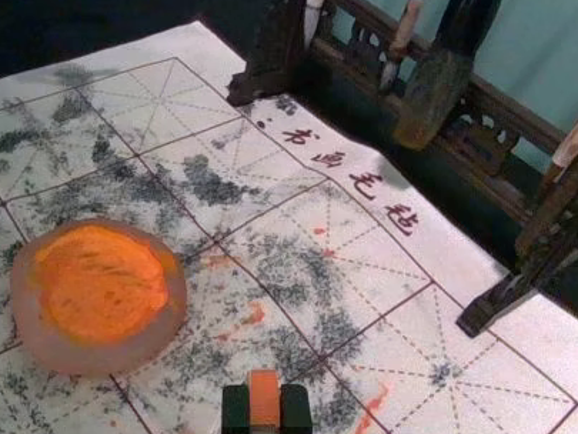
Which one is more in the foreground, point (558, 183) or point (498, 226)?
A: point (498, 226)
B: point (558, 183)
B

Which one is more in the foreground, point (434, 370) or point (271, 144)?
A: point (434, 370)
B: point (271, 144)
A

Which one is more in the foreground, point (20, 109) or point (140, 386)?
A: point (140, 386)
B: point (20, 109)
A

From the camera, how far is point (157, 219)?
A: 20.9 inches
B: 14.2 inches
B

